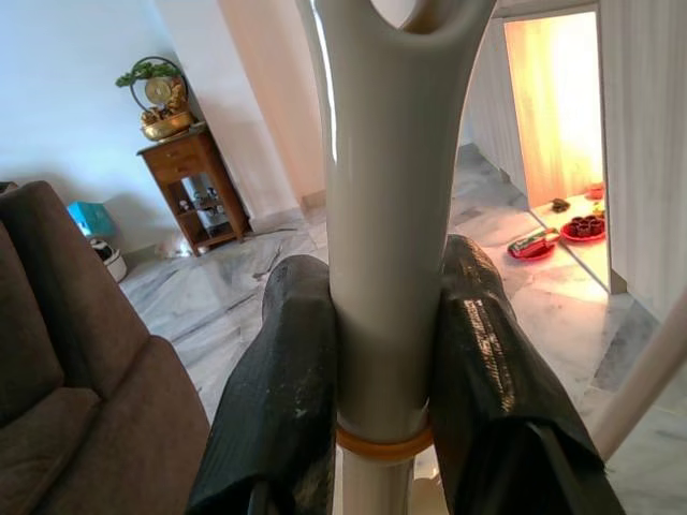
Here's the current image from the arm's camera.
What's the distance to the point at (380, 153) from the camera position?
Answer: 2.5 inches
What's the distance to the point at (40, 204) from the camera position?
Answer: 31.4 inches
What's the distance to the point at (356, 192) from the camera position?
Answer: 2.7 inches
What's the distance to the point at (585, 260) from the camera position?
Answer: 53.5 inches
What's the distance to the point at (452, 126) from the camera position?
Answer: 2.5 inches
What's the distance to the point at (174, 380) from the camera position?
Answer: 36.8 inches
